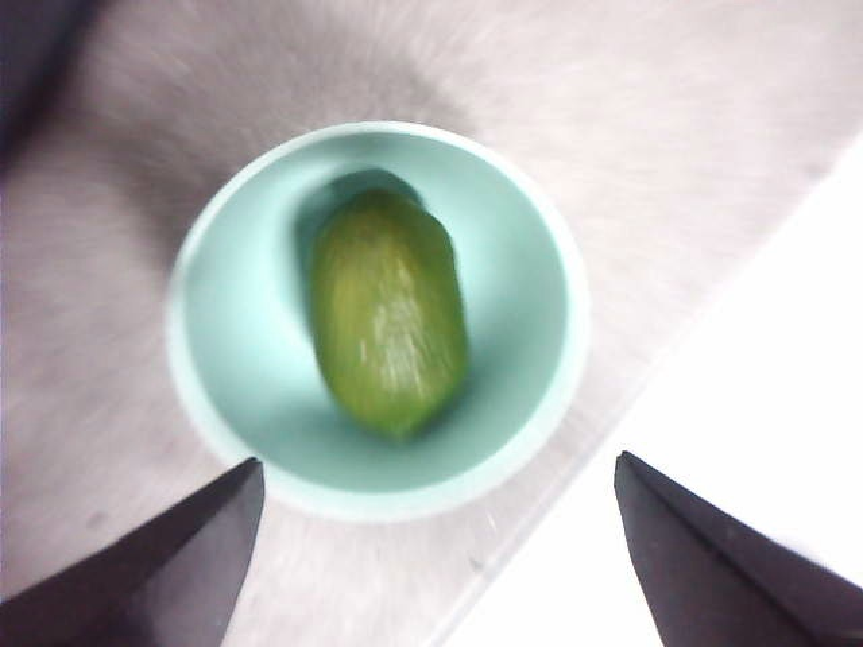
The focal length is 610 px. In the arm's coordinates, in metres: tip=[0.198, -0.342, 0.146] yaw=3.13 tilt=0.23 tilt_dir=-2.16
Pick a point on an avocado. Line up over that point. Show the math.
Avocado: pixel (389, 314)
Where the gripper would land: (416, 380)
Gap right in the image ≈ -0.008 m
Gap up in the image ≈ 0.022 m
Image right, in the arm's axes = (cos(yaw), sin(yaw)) = (cos(3.13), sin(3.13)) = (-1.000, 0.012)
Image up, in the arm's axes = (-sin(yaw), cos(yaw)) = (-0.012, -1.000)
Move = gap right * image right + gap up * image up = -0.008 * (-1.000, 0.012) + 0.022 * (-0.012, -1.000) = (0.008, -0.022) m
New position = tip + move = (0.198, -0.342) + (0.008, -0.022) = (0.206, -0.364) m
Length of the move = sqrt(0.008^2 + (-0.022)^2) = 0.023 m
Lined up already (within 0.02 m)? 0.023 >= 0.02, so no
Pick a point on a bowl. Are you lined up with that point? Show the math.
Bowl: pixel (223, 339)
Where the gripper would land: (416, 380)
Gap right in the image ≈ -0.061 m
Gap up in the image ≈ 0.013 m
Image right, in the arm's axes = (cos(yaw), sin(yaw)) = (cos(3.13), sin(3.13)) = (-1.000, 0.012)
Image up, in the arm's axes = (-sin(yaw), cos(yaw)) = (-0.012, -1.000)
Move = gap right * image right + gap up * image up = -0.061 * (-1.000, 0.012) + 0.013 * (-0.012, -1.000) = (0.061, -0.014) m
New position = tip + move = (0.198, -0.342) + (0.061, -0.014) = (0.259, -0.356) m
Length of the move = sqrt(0.061^2 + (-0.014)^2) = 0.063 m
Lined up (within 0.02 m)? 0.063 >= 0.02, so no
